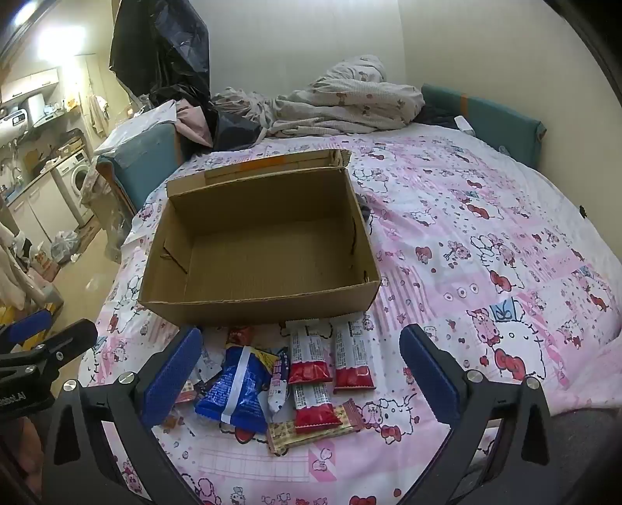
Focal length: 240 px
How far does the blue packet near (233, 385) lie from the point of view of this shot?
About 209 millimeters from the camera.

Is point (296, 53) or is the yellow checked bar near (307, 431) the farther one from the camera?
I'd go with point (296, 53).

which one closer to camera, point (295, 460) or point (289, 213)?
Point (295, 460) is in front.

